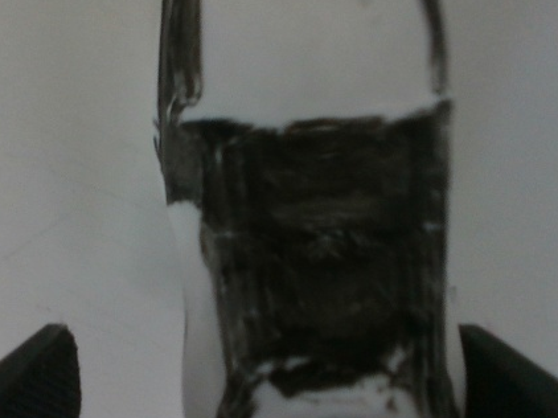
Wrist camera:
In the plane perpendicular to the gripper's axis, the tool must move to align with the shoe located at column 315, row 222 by 1 cm right and 4 cm up.
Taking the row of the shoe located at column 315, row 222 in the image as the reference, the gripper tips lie below it.
